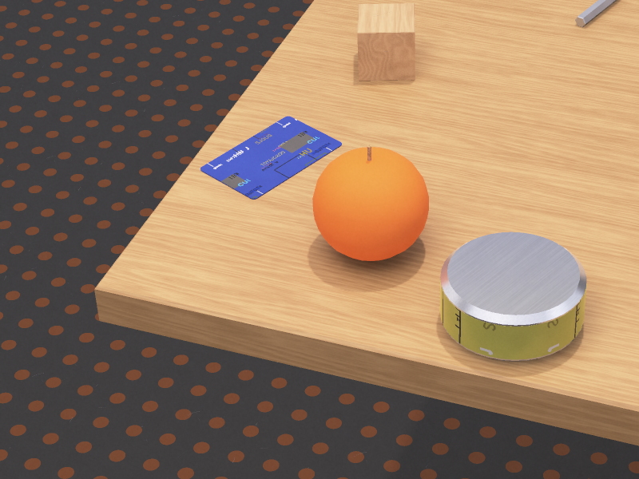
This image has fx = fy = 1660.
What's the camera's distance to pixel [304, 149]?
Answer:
1.133 metres
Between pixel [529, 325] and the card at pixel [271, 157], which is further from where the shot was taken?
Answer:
The card at pixel [271, 157]
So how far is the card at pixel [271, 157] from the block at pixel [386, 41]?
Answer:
0.128 metres
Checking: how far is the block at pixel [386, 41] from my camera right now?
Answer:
1.179 metres
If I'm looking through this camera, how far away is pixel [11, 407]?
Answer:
2.321 metres
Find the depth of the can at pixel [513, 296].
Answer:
0.948 metres
